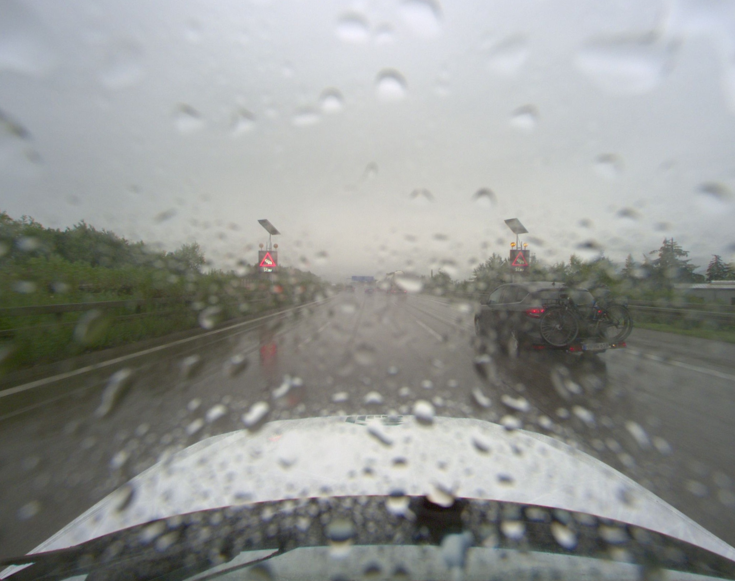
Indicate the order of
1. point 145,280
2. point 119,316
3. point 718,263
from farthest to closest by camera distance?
point 718,263, point 145,280, point 119,316

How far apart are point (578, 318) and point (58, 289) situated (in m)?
12.7

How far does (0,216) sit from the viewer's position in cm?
3031

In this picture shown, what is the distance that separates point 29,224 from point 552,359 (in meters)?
45.0

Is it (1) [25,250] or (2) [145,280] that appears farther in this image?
(1) [25,250]

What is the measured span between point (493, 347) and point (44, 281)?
38.5 ft

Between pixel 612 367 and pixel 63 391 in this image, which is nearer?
pixel 612 367

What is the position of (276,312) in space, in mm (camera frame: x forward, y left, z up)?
(20371, 5235, -1254)

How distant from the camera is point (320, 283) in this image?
49905mm

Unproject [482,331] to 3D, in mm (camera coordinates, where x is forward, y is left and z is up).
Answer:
(9074, -2991, -1042)

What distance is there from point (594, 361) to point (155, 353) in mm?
11021

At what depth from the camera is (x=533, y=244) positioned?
1004 inches

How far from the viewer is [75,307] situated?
26.7 feet

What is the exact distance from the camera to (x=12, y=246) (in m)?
28.9

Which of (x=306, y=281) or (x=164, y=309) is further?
(x=306, y=281)

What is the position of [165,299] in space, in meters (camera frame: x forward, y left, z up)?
(11.82, 6.78, -0.28)

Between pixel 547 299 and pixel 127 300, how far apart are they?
10759 millimetres

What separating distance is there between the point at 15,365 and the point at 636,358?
1073cm

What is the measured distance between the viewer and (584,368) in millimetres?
5640

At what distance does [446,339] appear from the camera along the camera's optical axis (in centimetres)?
974

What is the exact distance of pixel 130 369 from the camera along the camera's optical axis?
9.52 meters

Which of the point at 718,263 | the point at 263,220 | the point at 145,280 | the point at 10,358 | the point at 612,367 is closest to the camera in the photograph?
the point at 612,367

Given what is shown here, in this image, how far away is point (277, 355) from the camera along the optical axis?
88.6 ft
